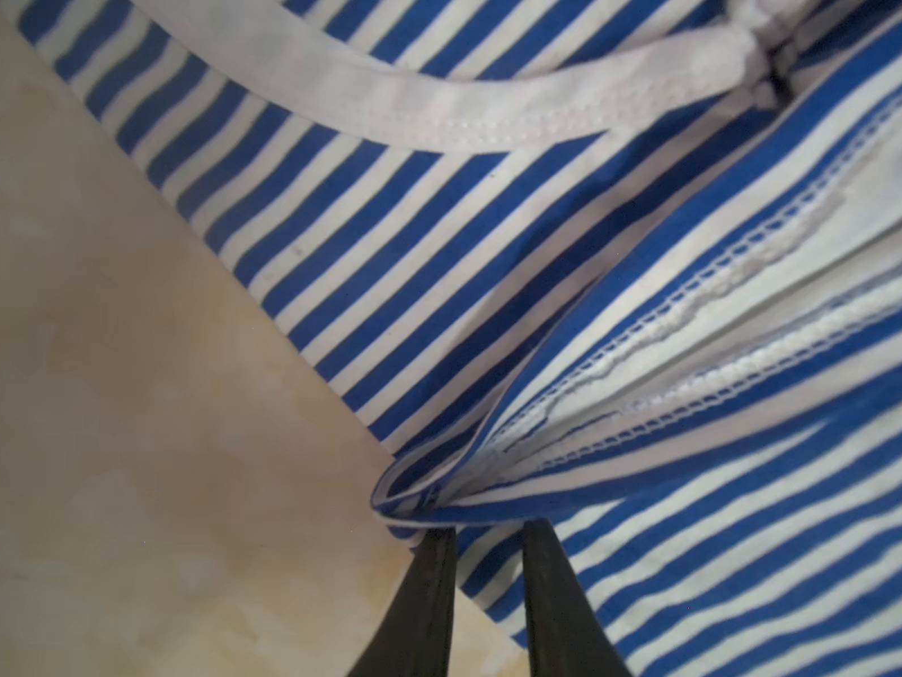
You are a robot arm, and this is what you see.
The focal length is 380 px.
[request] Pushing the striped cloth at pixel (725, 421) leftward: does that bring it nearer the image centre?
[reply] yes
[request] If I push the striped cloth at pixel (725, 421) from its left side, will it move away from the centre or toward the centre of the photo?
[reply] away from the centre
